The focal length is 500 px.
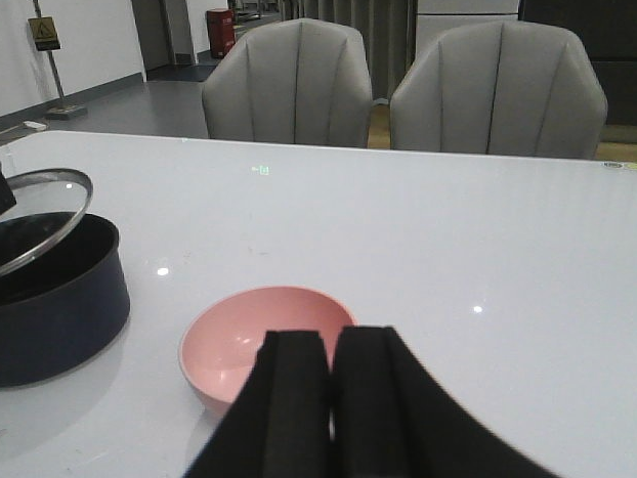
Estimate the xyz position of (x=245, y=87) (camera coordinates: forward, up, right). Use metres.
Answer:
(1.411, 0.425, -0.206)

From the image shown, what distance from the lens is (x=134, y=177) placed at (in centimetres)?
84.0

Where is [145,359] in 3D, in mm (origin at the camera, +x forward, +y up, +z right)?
(447, -106, -151)

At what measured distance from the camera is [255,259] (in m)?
0.594

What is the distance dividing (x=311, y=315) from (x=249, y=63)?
1139mm

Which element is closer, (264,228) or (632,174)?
(264,228)

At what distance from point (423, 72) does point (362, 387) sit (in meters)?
1.234

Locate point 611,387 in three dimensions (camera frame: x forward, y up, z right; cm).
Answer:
(40.5, -11.7, 23.2)

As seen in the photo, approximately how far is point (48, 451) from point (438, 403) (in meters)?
0.376

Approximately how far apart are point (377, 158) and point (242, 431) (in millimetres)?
838

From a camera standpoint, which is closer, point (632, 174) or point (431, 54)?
point (632, 174)

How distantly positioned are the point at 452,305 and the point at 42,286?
16.91 inches

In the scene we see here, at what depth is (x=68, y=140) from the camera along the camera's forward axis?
1029 mm

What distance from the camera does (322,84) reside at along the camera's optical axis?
1.366 meters

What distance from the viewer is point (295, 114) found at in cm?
144.2

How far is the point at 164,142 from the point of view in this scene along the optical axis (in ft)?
3.287

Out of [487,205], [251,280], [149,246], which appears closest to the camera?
[251,280]

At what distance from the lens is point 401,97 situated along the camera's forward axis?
1.207m

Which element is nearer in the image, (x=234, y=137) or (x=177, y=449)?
(x=177, y=449)

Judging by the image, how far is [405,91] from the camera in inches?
47.59

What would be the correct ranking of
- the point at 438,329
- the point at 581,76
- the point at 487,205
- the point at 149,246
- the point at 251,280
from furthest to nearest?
the point at 581,76
the point at 487,205
the point at 149,246
the point at 251,280
the point at 438,329

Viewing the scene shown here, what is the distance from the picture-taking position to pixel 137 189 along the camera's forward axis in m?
0.795

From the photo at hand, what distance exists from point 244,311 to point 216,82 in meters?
1.084
